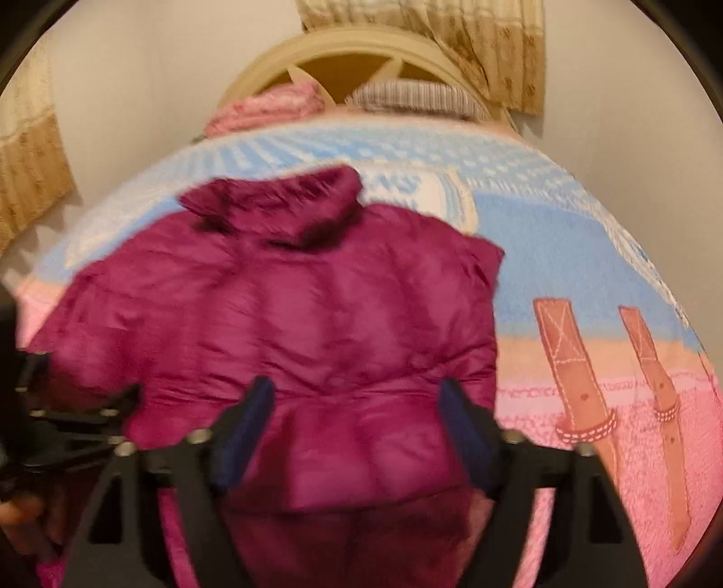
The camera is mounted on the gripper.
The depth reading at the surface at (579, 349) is 17.1 cm.
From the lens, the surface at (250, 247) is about 25.9 cm away.
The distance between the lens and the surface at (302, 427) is 12.5 cm.
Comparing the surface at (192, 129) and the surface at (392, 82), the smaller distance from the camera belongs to the surface at (392, 82).
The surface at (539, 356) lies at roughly 17.4 cm from the camera.
